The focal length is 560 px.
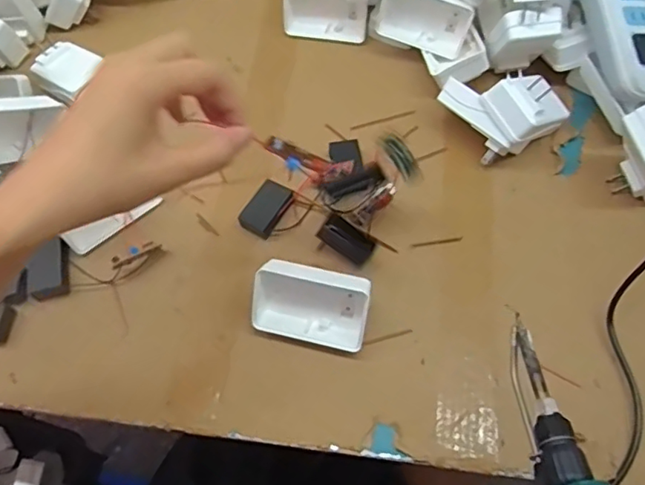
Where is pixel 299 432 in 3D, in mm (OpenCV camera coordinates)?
(-17, 144, 428)

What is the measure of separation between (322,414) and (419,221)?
0.617 feet

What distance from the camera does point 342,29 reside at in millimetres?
611

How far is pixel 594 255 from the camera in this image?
48.1cm

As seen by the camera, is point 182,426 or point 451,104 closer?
point 182,426

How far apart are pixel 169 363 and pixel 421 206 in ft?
0.845

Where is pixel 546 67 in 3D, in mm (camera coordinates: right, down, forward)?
(232, -182, 566)

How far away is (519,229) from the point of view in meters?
0.497

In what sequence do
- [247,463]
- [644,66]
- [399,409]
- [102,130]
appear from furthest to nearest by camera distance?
[247,463] → [644,66] → [399,409] → [102,130]

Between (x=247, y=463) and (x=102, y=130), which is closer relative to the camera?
(x=102, y=130)

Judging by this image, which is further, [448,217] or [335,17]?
[335,17]

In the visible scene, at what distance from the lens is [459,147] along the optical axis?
0.537 m

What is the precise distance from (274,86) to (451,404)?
36.6 centimetres

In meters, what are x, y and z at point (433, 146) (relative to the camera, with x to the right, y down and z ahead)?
(0.108, -0.094, 0.539)

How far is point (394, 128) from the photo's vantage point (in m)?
0.551

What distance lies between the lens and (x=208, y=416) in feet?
1.430

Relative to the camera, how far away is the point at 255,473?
20.97 inches

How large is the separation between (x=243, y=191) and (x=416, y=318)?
0.649 ft

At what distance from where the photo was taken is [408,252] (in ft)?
1.603

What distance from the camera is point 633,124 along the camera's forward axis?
45.3 cm

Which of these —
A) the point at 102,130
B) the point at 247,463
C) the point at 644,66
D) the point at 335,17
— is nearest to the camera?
the point at 102,130

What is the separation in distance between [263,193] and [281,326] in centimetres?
12.5

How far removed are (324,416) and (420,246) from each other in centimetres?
16.6
